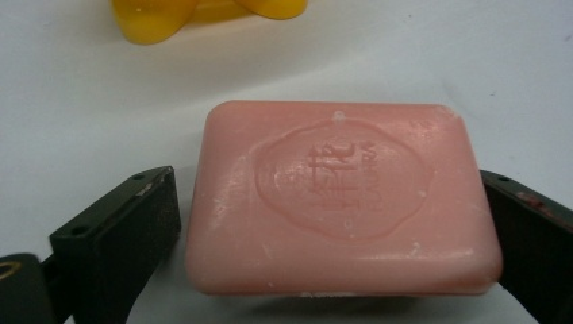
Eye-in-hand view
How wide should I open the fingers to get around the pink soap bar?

roughly 4.6 cm

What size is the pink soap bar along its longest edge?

roughly 6.8 cm

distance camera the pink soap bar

roughly 6.4 cm

